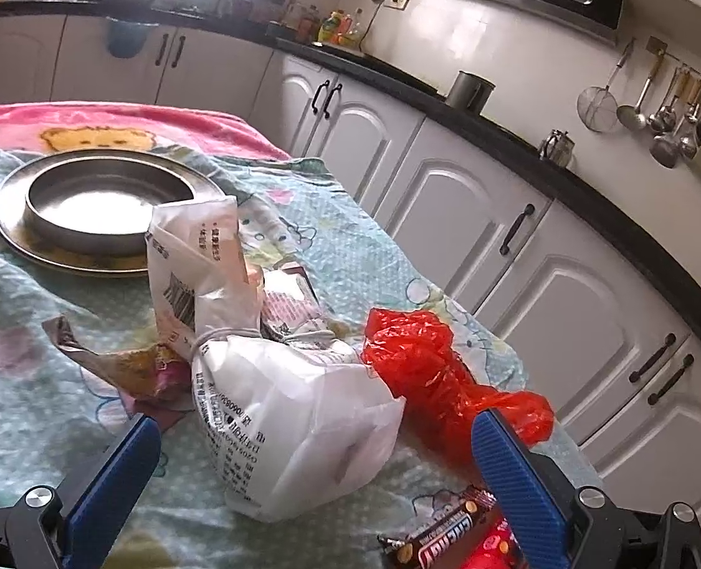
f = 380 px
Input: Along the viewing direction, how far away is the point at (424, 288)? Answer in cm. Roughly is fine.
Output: Close to 37 cm.
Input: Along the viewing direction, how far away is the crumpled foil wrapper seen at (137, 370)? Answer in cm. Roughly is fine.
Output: Close to 14 cm.
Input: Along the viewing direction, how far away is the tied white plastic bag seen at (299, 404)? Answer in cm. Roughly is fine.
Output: Close to 11 cm.
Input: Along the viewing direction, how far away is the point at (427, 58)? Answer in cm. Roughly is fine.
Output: Close to 150 cm.
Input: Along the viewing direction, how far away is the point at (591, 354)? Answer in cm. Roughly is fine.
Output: Close to 66 cm.
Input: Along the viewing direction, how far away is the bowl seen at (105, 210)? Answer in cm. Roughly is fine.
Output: Close to 25 cm.
